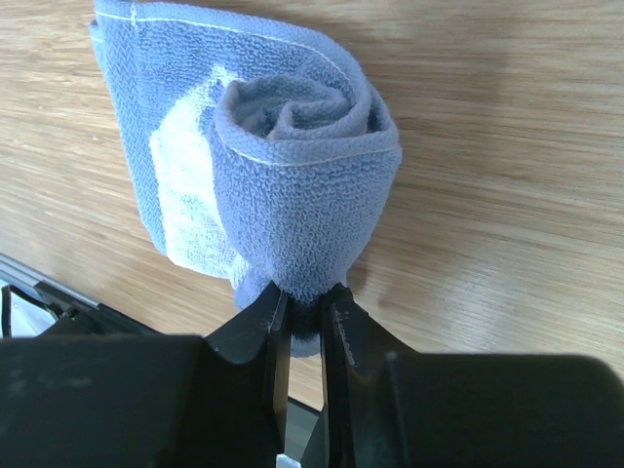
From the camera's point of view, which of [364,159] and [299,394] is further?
[299,394]

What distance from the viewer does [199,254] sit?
0.208 meters

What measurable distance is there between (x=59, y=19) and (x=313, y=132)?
17.0 centimetres

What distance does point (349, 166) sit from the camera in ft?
0.327

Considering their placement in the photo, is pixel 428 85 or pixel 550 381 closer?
pixel 550 381

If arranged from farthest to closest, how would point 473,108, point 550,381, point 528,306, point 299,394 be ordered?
1. point 299,394
2. point 528,306
3. point 473,108
4. point 550,381

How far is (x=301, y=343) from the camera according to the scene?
13.6cm

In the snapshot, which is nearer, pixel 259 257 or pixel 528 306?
pixel 259 257

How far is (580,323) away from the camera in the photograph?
139 mm

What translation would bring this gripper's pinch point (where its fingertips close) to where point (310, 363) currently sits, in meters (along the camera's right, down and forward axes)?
(0.001, 0.069, 0.108)

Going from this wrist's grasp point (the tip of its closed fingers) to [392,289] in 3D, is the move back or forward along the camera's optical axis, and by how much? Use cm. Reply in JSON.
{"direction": "forward", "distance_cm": 2.9}

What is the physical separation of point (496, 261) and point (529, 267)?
0.036 feet

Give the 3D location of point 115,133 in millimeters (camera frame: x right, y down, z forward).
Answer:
(-113, -57, 216)

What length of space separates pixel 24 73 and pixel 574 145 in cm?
28.4

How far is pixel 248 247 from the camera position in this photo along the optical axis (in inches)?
4.72

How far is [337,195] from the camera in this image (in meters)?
0.103

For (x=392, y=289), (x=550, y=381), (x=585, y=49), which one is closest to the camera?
(x=550, y=381)

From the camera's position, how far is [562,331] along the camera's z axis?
0.145 metres

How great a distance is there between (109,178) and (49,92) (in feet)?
0.194

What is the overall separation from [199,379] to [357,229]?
0.274 ft

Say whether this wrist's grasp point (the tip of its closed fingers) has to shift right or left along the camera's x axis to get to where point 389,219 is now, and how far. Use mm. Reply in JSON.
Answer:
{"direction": "right", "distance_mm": 34}

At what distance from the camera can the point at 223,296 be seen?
26.5cm

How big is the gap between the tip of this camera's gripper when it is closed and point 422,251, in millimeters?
49

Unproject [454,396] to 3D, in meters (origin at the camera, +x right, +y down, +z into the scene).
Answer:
(0.012, 0.014, 0.031)

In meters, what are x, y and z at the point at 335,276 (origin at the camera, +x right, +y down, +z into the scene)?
(0.007, 0.014, 0.121)

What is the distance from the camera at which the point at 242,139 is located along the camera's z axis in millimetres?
100

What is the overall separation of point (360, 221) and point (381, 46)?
56 mm
